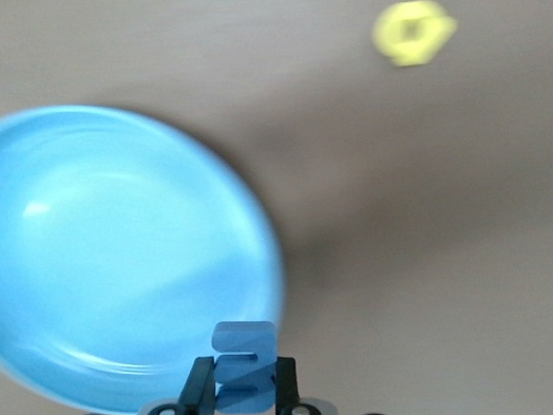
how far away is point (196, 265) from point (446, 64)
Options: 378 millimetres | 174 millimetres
174 millimetres
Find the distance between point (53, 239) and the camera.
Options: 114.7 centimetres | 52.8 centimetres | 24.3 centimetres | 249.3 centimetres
24.3 centimetres
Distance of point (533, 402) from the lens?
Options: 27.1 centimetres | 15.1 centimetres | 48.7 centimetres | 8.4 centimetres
27.1 centimetres
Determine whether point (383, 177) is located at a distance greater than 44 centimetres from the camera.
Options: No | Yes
No
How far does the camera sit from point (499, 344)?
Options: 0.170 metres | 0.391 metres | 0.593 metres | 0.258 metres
0.258 metres
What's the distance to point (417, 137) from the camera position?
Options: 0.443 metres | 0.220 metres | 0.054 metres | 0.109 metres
0.220 metres
